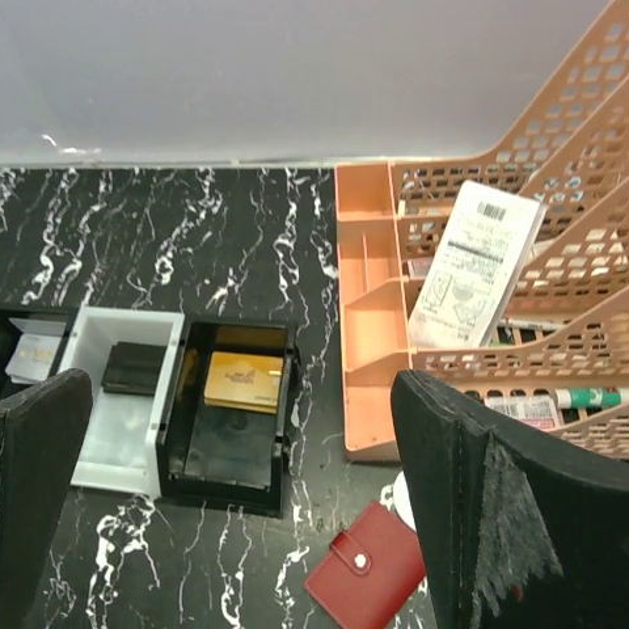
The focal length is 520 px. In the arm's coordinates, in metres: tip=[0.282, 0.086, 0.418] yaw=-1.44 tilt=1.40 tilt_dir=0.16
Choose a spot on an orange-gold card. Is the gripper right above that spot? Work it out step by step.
Orange-gold card: pixel (243, 379)
Where the gripper would land: (316, 543)
Gap right in the picture: about -0.070 m
Gap up in the picture: about 0.167 m
Picture right, in the arm's axes = (cos(yaw), sin(yaw)) = (cos(-1.44), sin(-1.44)) = (0.130, -0.991)
Picture up, in the arm's axes = (-sin(yaw), cos(yaw)) = (0.991, 0.130)
Move = gap right * picture right + gap up * picture up = -0.070 * (0.130, -0.991) + 0.167 * (0.991, 0.130) = (0.156, 0.091) m
New position = tip + move = (0.282, 0.086) + (0.156, 0.091) = (0.438, 0.177) m
Distance to move = sqrt(0.156^2 + 0.091^2) = 0.181 m
Lined up (within 0.02 m)? 0.181 >= 0.02, so no
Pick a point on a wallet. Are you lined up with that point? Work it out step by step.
Wallet: pixel (370, 570)
Where the gripper would land: (316, 543)
Gap right in the picture: about 0.047 m
Gap up in the picture: about -0.026 m
Picture right, in the arm's axes = (cos(yaw), sin(yaw)) = (cos(-1.44), sin(-1.44)) = (0.130, -0.991)
Picture up, in the arm's axes = (-sin(yaw), cos(yaw)) = (0.991, 0.130)
Move = gap right * picture right + gap up * picture up = 0.047 * (0.130, -0.991) + (-0.026) * (0.991, 0.130) = (-0.020, -0.050) m
New position = tip + move = (0.282, 0.086) + (-0.020, -0.050) = (0.262, 0.036) m
Distance to move = sqrt((-0.020)^2 + (-0.050)^2) = 0.054 m
Lined up (within 0.02 m)? 0.054 >= 0.02, so no
